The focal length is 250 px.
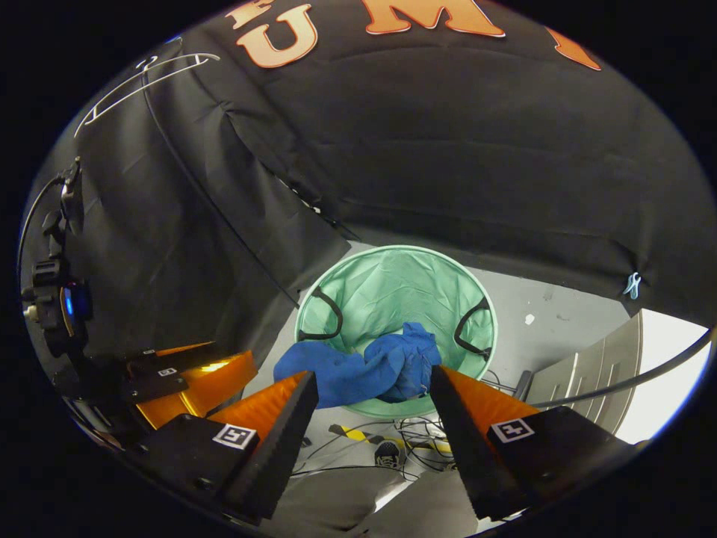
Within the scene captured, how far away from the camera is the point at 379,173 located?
800mm

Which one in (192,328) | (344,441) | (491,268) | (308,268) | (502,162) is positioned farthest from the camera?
(308,268)

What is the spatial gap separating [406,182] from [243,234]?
0.679m

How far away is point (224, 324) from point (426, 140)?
42.49 inches

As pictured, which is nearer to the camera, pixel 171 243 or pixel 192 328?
pixel 171 243

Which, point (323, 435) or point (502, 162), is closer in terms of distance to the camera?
point (502, 162)

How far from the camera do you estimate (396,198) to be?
875mm

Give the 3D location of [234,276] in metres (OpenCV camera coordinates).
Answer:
(-0.492, 0.029, 0.855)

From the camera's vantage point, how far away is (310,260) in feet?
3.843

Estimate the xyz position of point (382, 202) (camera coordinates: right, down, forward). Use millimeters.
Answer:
(93, -307, 928)

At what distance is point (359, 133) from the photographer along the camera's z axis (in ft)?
2.188

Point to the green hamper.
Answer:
[402, 288]

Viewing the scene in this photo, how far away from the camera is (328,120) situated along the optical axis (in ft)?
2.147

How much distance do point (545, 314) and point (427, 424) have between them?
0.665 metres

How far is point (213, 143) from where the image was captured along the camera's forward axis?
0.690m

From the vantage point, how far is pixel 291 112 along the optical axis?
25.91 inches

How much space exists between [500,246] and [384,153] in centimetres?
60.3

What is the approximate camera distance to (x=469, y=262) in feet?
3.280
